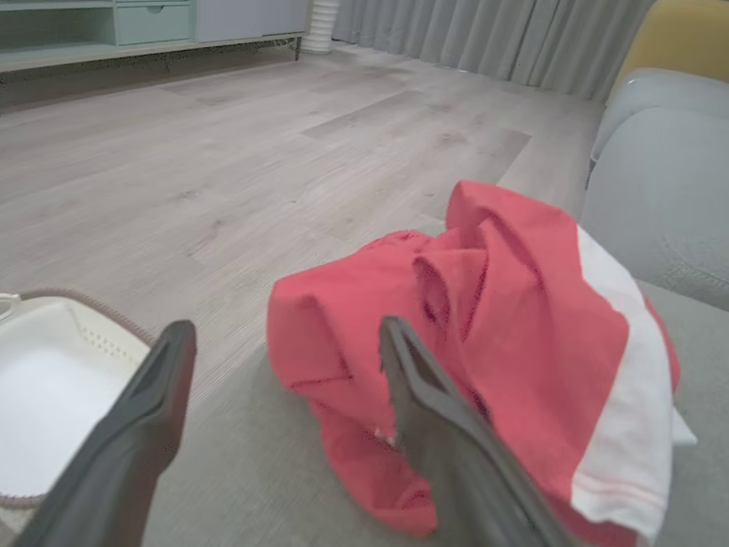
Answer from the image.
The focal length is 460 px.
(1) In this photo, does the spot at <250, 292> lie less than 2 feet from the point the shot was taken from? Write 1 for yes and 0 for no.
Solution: 0
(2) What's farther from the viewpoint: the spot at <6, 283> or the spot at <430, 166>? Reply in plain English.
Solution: Probably the spot at <430, 166>.
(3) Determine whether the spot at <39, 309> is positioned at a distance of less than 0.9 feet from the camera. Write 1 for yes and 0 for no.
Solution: 0
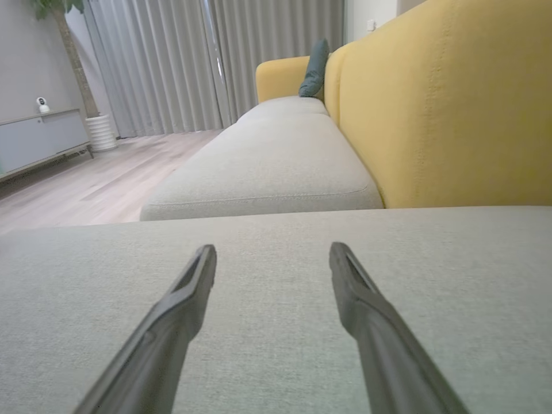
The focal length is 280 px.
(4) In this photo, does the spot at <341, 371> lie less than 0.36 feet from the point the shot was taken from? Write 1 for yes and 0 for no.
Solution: 0
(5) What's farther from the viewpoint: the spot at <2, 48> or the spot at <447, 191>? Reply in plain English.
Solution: Probably the spot at <2, 48>.
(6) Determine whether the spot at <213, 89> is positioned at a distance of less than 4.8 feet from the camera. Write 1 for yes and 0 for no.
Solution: 0
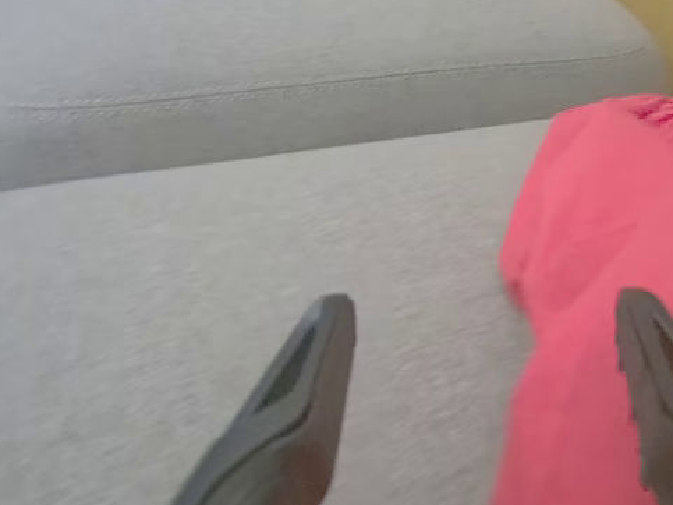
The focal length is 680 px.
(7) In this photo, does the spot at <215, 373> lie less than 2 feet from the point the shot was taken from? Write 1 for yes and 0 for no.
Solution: 1
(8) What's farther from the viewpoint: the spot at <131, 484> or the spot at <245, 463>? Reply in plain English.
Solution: Probably the spot at <131, 484>.
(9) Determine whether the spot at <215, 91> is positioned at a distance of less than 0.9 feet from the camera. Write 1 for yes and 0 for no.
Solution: 0
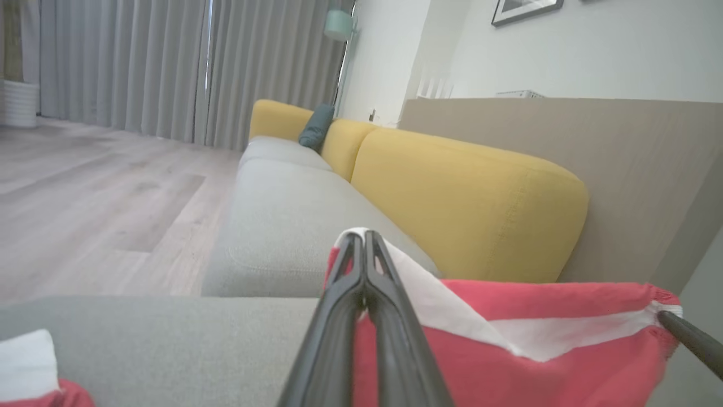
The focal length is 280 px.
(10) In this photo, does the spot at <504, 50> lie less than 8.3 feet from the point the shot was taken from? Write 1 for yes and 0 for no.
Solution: 1
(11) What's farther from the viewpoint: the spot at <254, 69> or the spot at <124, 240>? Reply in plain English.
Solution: Probably the spot at <254, 69>.
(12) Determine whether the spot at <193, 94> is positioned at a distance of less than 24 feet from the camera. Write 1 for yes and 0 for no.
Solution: 1
